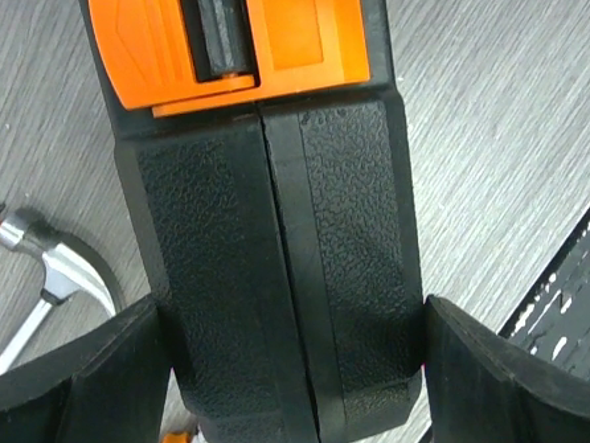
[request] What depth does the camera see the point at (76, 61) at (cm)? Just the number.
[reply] 24.2
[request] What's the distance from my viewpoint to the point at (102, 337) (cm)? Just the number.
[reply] 10.7
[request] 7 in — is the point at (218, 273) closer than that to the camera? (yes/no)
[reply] yes
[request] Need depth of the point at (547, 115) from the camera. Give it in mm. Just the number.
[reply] 262
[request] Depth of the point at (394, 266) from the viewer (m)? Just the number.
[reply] 0.125
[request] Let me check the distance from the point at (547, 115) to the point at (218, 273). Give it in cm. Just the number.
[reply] 21.3
